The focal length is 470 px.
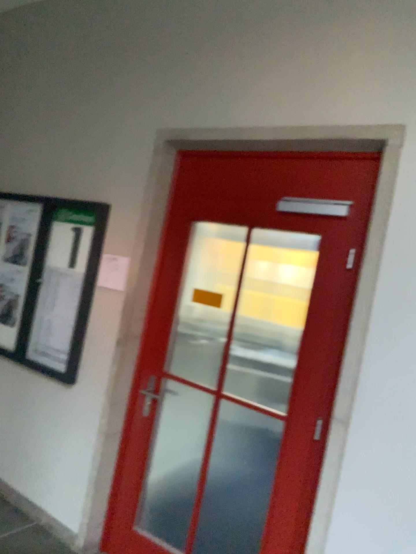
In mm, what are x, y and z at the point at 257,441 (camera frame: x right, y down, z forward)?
(243, 819, 2234)

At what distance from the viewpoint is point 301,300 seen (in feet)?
7.15

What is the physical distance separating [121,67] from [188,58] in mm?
537

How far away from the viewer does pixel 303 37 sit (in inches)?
89.6

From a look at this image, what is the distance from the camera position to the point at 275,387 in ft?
7.23

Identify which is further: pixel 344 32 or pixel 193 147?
pixel 193 147

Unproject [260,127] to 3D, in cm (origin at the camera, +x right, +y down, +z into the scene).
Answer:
(27, -72, 234)

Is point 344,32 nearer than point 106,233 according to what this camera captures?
Yes

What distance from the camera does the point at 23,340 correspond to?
3176 millimetres

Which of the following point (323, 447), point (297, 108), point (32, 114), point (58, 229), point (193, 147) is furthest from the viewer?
point (32, 114)

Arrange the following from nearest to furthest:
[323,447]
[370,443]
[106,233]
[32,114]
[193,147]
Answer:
[370,443]
[323,447]
[193,147]
[106,233]
[32,114]

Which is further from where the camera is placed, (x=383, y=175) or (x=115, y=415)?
(x=115, y=415)

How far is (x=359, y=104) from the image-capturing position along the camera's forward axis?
2076 millimetres

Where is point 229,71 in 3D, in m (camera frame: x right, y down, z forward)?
(0.12, -1.07, 2.50)

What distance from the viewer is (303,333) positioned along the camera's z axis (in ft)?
7.05

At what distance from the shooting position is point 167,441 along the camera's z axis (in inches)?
101

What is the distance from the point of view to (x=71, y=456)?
2.83 m

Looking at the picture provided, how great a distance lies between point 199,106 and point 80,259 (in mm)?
1203

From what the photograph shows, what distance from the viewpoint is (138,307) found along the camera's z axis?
267 cm

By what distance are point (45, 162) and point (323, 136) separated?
2.05 m

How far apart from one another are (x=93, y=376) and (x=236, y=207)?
1.33m

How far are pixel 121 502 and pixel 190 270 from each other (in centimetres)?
139

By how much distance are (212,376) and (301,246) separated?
82 centimetres
